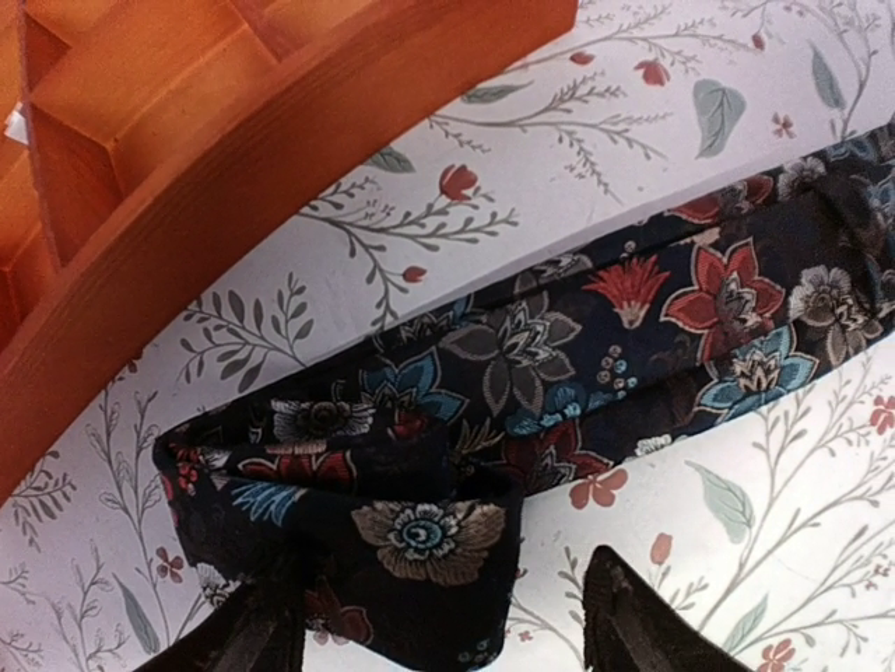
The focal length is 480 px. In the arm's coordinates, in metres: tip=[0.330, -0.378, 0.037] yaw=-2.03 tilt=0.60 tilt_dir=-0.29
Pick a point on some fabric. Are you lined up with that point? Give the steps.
Fabric: at (358, 489)
Where the gripper would land, going straight down: (444, 570)
Error right in the image ≈ -0.014 m
Error up in the image ≈ 0.020 m
Image right, in the arm's axes = (cos(yaw), sin(yaw)) = (cos(-2.03), sin(-2.03)) = (-0.443, -0.896)
Image up, in the arm's axes = (-sin(yaw), cos(yaw)) = (0.896, -0.443)
Move = error right × image right + error up × image up = -0.014 × (-0.443, -0.896) + 0.020 × (0.896, -0.443) = (0.024, 0.004) m
Goal = tip + move = (0.330, -0.378) + (0.024, 0.004) = (0.354, -0.374) m
Distance to move = √(0.024² + 0.004²) = 0.024 m
Lined up (within 0.02 m)? 0.024 ≥ 0.02, so no
